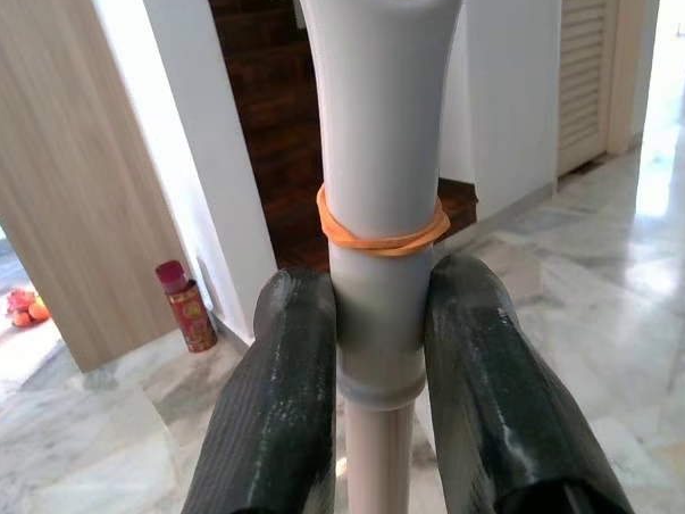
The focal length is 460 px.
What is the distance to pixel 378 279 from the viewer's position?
83mm

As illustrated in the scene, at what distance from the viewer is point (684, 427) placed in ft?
3.21

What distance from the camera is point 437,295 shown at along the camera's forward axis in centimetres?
8.8

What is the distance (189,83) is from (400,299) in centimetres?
113.8

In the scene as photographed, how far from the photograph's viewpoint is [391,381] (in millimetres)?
99

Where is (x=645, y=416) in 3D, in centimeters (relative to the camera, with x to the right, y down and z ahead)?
(67.4, 35.5, 101.4)

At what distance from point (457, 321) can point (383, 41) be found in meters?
0.04

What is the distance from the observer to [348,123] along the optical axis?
0.234 ft

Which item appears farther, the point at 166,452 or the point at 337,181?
the point at 166,452

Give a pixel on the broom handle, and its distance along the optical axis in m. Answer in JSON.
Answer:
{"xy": [379, 215], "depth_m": 0.076}

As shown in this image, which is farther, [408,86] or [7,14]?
[7,14]

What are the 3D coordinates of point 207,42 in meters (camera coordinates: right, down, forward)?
(-0.315, -0.500, 1.080)

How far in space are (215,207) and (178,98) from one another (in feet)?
0.91

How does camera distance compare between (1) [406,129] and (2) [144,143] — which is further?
(2) [144,143]

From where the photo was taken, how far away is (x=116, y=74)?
53.04 inches

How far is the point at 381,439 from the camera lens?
11.1 centimetres

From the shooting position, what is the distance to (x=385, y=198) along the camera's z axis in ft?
0.25

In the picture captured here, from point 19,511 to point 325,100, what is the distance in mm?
1430
